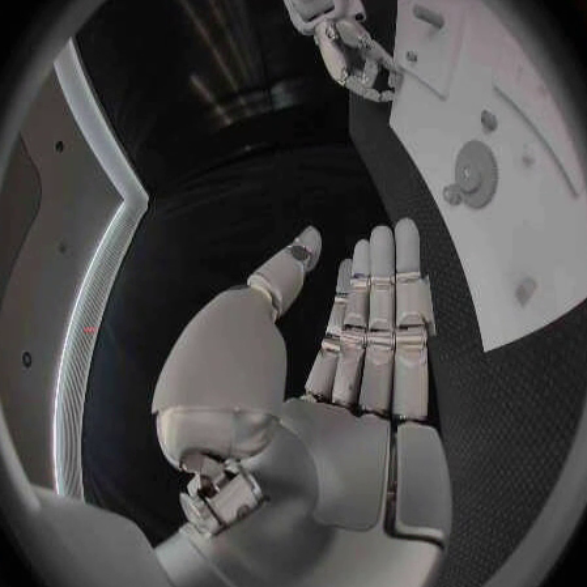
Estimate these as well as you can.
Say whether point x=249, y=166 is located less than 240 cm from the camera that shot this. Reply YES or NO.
YES
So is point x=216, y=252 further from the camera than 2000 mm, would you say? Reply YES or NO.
NO
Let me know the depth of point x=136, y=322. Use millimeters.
869 mm
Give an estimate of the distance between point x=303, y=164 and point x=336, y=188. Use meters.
0.316 m
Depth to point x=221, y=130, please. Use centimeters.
110.8 cm
